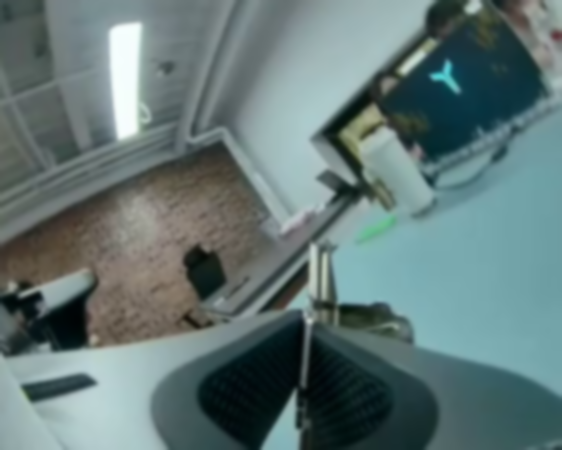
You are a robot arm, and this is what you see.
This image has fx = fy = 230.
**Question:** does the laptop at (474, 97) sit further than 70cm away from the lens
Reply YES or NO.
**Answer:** NO.

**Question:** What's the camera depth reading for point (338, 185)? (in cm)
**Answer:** 135cm.

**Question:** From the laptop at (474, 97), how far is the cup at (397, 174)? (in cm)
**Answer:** 27cm.

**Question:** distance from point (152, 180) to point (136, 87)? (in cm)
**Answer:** 133cm.

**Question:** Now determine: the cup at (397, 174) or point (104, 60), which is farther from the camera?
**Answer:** Point (104, 60).

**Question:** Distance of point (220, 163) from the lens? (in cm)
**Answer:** 306cm.

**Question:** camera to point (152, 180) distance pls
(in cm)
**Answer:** 260cm.

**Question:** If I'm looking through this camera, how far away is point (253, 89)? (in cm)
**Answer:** 222cm.

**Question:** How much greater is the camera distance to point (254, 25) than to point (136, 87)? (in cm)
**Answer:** 32cm.

